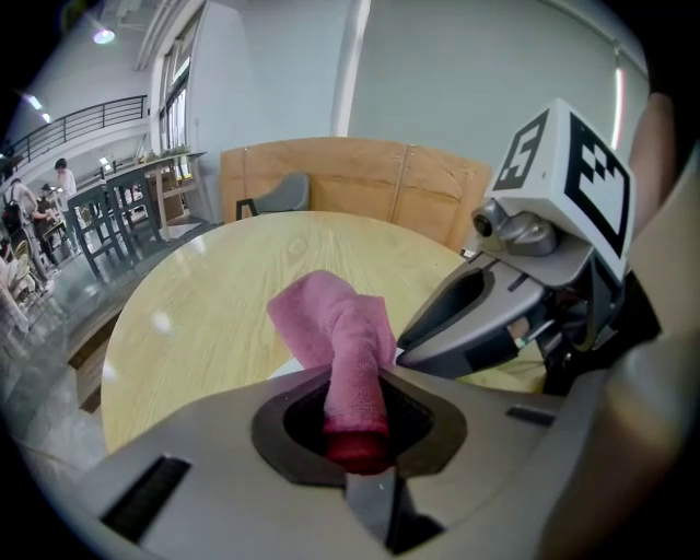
- nearer of the point at (x=400, y=321) and the cloth at (x=341, y=349): cloth at (x=341, y=349)
- nearer of the point at (x=263, y=359) and the point at (x=241, y=276): point at (x=263, y=359)
- nearer of the point at (x=256, y=260) and the point at (x=293, y=304): point at (x=293, y=304)
- nearer of the point at (x=373, y=381) and the point at (x=299, y=326): point at (x=373, y=381)
- 3D distance between the cloth at (x=341, y=349) and the point at (x=373, y=381) (centimetres): 2.7
- est. distance the point at (x=256, y=260) to the point at (x=400, y=321) (centimetres): 20.8
- range the point at (x=293, y=304) to the point at (x=241, y=276) (centimetres): 10.5
